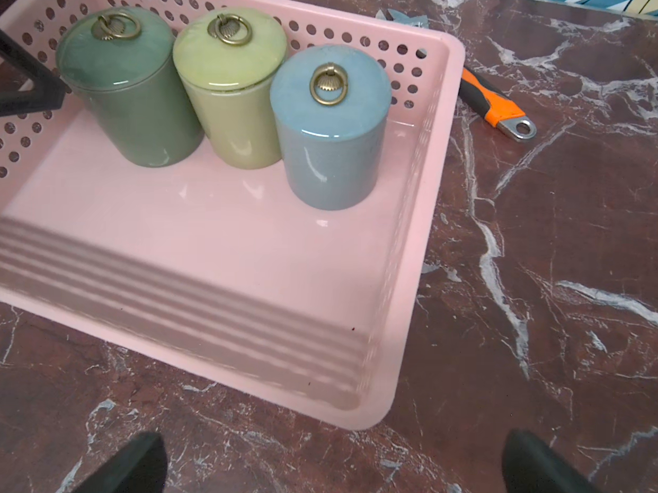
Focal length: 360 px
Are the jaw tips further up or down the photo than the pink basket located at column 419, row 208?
The jaw tips are further down in the photo.

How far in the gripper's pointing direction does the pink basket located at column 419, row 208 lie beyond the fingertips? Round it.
5 in.

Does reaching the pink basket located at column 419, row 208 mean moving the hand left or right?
Right, that's it.

